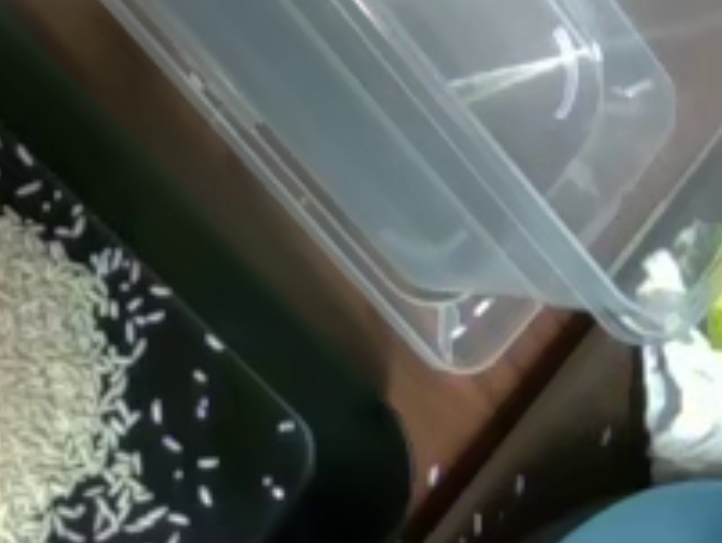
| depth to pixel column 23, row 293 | 31.7 cm |
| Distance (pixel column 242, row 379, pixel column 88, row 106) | 9.4 cm |
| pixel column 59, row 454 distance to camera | 32.1 cm |
